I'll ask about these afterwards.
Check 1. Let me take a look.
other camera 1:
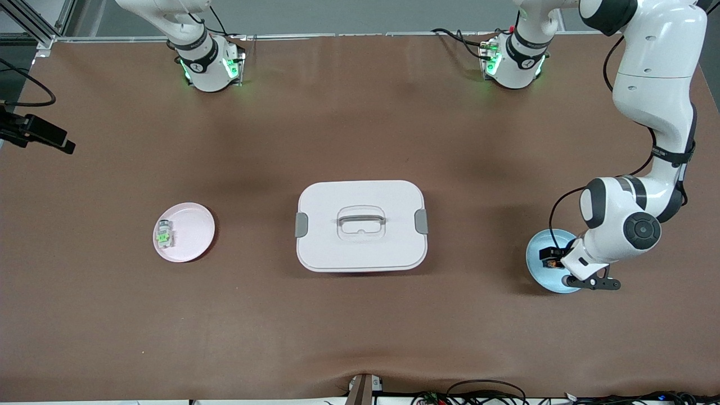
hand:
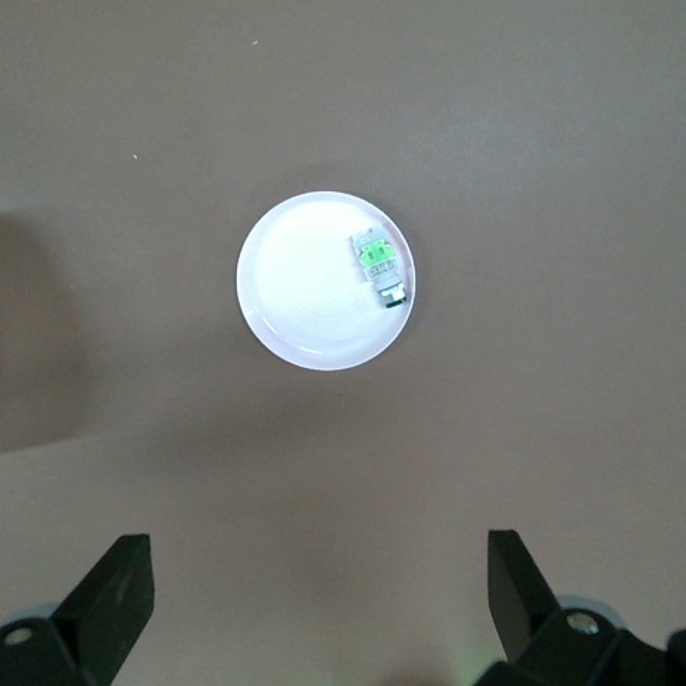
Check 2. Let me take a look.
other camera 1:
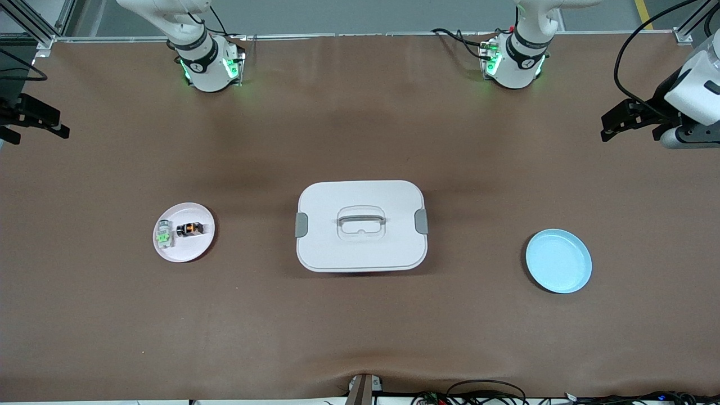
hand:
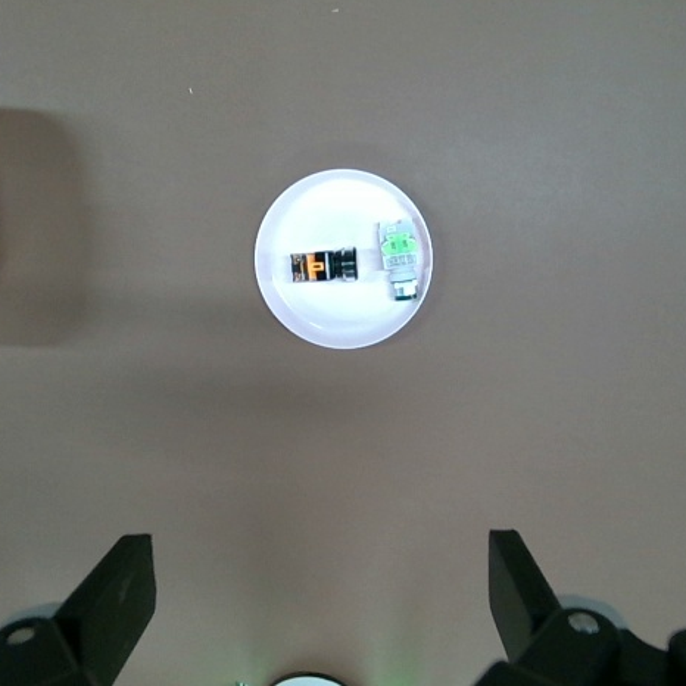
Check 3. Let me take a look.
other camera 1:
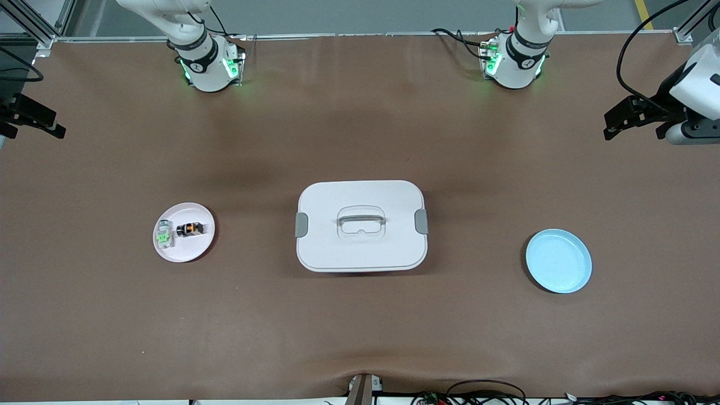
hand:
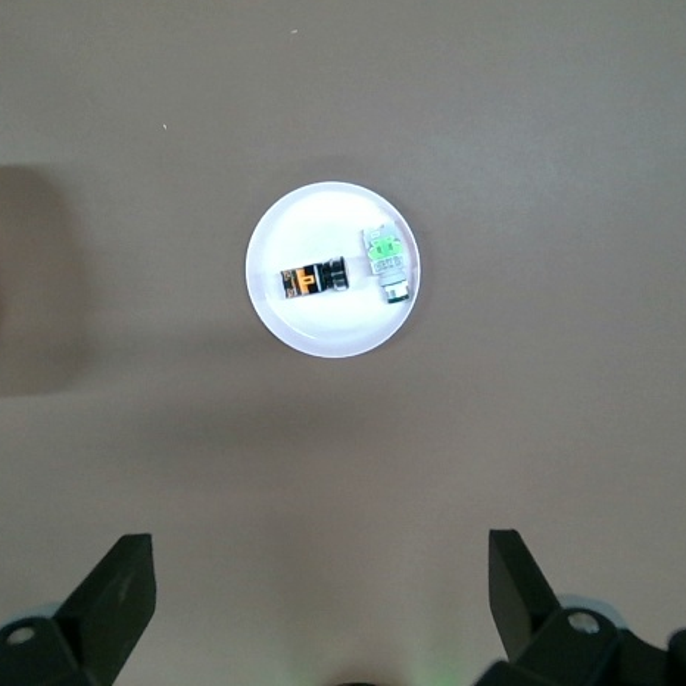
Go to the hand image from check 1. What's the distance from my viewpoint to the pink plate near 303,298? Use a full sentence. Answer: The pink plate near 303,298 appears at a camera distance of 0.602 m.
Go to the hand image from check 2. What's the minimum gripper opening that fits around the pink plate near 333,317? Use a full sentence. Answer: The pink plate near 333,317 is roughly 0.185 m across.
